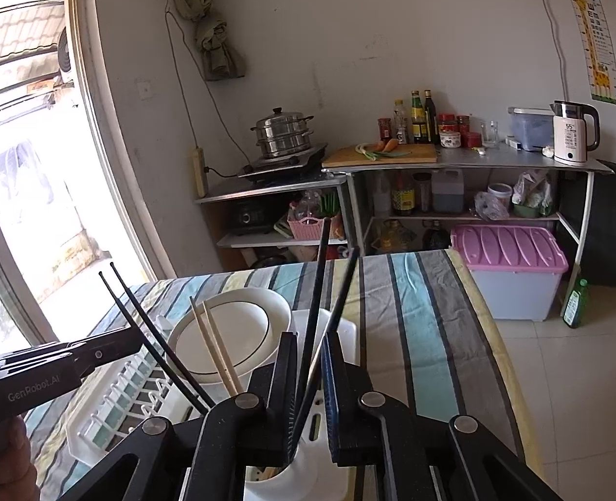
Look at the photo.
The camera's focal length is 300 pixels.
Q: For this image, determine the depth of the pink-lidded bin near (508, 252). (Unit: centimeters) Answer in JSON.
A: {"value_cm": 105.5}
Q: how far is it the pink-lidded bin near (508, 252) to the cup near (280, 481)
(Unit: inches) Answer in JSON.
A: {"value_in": 49.1}
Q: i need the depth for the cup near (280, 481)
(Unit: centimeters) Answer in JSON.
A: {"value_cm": 16.9}
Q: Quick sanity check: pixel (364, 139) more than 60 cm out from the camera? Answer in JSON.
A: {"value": true}
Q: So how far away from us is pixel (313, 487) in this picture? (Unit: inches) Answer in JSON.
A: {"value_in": 7.7}
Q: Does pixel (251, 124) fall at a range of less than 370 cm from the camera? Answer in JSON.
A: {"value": true}
